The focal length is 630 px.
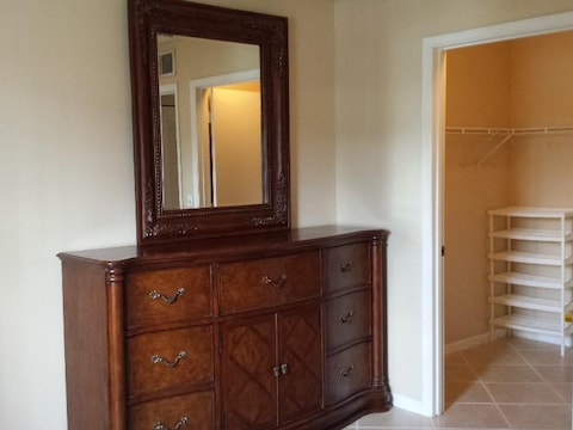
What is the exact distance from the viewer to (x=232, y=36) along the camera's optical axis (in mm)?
3223

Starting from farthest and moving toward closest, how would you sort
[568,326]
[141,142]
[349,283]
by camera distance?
[568,326]
[349,283]
[141,142]

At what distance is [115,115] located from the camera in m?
2.83

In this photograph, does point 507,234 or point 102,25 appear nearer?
point 102,25

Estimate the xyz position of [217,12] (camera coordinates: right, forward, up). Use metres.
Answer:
(-0.35, 3.14, 1.02)

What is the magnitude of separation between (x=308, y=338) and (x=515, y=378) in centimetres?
179

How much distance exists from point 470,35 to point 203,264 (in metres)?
1.81

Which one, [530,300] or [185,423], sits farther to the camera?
[530,300]

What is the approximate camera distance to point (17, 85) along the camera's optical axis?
2507 mm

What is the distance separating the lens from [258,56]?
3393 mm

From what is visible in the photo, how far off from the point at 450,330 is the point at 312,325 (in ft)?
6.41

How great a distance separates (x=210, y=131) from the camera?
3.21 metres

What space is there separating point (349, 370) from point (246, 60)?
69.5 inches

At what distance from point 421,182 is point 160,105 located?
4.82 ft

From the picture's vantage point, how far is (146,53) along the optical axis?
286cm

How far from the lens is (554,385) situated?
4.03 meters

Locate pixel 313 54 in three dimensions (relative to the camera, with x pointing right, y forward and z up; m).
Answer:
(0.16, 3.70, 0.95)

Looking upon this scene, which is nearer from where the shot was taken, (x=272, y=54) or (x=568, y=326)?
(x=272, y=54)

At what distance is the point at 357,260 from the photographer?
11.3 feet

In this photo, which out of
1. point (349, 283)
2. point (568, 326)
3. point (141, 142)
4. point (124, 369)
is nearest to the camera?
point (124, 369)

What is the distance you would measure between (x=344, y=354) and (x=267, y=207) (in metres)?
0.89

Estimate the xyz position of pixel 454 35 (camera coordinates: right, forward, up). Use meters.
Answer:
(0.87, 3.29, 0.94)

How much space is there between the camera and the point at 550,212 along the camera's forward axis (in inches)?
188
